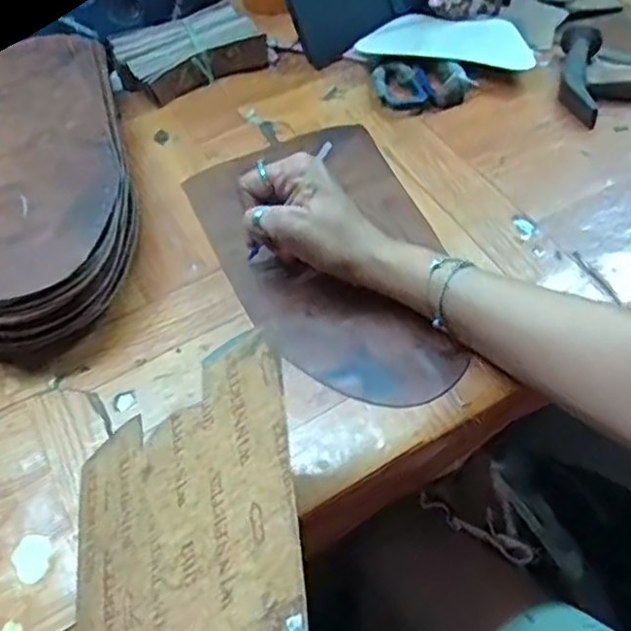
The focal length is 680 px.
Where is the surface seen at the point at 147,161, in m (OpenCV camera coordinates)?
(-0.151, -0.138, 0.607)

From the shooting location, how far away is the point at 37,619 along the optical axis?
0.37 meters

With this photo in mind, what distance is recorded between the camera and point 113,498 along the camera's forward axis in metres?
0.38

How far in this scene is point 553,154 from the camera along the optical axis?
0.56m

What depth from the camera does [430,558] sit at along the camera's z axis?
0.59 meters

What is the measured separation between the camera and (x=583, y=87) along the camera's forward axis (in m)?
0.58

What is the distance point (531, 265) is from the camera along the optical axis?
487 millimetres

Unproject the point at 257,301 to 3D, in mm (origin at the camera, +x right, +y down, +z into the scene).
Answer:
(-42, -10, 490)

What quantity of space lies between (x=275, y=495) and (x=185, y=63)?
1.593 ft

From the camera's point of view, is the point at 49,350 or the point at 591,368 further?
the point at 49,350

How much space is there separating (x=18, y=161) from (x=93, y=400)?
7.88 inches

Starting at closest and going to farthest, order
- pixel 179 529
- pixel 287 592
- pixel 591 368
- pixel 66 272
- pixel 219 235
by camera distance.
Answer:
1. pixel 287 592
2. pixel 179 529
3. pixel 591 368
4. pixel 66 272
5. pixel 219 235

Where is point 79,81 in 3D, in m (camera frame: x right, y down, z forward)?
(-0.199, -0.198, 0.571)

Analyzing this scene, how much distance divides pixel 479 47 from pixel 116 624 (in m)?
0.56

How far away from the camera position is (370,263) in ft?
1.44

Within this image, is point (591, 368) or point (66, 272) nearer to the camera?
point (591, 368)

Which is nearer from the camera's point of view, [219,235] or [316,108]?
[219,235]

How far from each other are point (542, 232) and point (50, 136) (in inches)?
15.11

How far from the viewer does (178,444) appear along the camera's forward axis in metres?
0.36

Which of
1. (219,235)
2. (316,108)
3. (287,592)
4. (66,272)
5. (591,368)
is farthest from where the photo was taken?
(316,108)

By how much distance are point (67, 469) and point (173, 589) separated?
0.14m

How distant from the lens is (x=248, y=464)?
317mm

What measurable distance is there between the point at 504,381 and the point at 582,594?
28.8 cm
